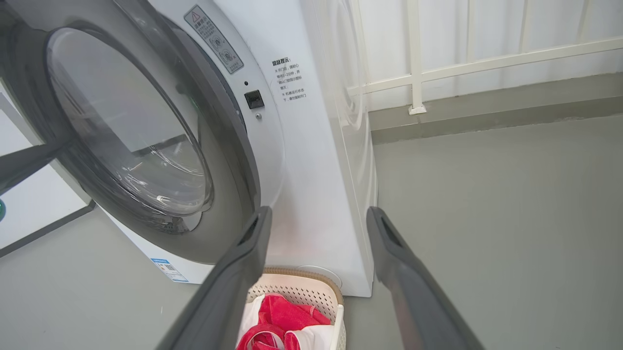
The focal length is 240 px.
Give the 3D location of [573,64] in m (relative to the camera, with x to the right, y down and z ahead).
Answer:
(1.191, -0.593, 1.003)

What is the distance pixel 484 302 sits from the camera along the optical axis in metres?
0.492

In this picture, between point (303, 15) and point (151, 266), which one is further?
point (151, 266)

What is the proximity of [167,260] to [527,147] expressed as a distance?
128.5 cm

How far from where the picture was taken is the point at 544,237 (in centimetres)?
56.5

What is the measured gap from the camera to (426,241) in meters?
0.660

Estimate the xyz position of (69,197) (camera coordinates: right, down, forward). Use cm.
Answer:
(-175.6, 1.4, 167.5)

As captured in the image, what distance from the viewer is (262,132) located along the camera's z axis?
362 millimetres

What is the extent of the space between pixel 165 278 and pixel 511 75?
1.746 m

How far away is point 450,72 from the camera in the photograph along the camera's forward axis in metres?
1.081

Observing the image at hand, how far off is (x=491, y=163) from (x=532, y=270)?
466mm

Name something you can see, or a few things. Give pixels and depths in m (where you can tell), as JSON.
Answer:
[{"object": "door", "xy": [228, 195]}, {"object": "basket", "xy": [292, 291], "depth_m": 0.532}, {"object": "white railing", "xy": [413, 58], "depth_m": 1.068}, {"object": "machine", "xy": [317, 121], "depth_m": 0.311}, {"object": "clothes", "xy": [282, 321], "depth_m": 0.495}]

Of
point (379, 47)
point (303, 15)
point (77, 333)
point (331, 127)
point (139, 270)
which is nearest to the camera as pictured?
point (303, 15)

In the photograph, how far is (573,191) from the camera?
0.644m

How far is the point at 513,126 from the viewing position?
3.253 ft

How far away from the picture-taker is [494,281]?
1.710 feet

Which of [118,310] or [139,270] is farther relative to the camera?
[139,270]

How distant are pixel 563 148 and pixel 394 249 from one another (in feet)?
3.734
